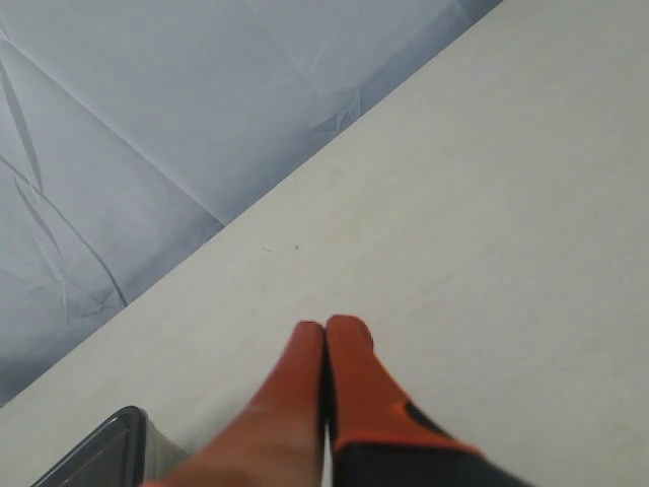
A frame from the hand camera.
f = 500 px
What is the distance between the camera and point 115,125?
Answer: 68.6 centimetres
Point 534,357 to point 115,125, how far?
Answer: 60.5 centimetres
Which is at a greater distance from the camera, point 448,306 or point 346,328?
Answer: point 448,306
Guess how far point 64,293 is from the lens.
Answer: 80.7 centimetres
what is distance of point 146,236 to the camera
Answer: 78.6 centimetres
Find the depth of point 534,357.
Answer: 28.8 centimetres
Distance of point 269,17 from the lens?
Answer: 65.5 centimetres
